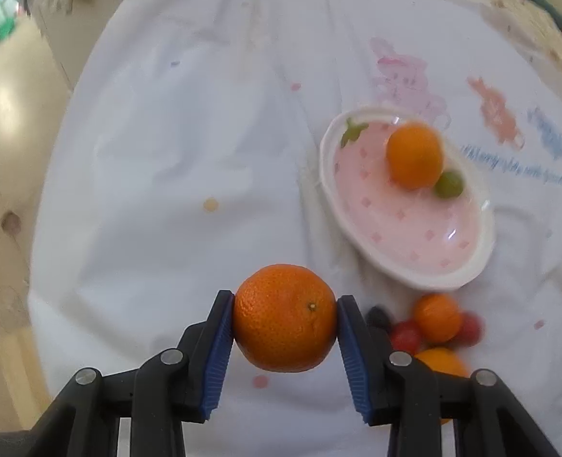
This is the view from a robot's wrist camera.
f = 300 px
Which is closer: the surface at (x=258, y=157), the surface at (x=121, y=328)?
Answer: the surface at (x=121, y=328)
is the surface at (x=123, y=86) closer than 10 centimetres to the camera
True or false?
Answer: false
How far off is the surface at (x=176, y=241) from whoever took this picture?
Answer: about 19.5 centimetres
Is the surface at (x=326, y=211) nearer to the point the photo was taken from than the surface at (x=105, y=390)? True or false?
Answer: false
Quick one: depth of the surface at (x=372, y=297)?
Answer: about 22.1 centimetres
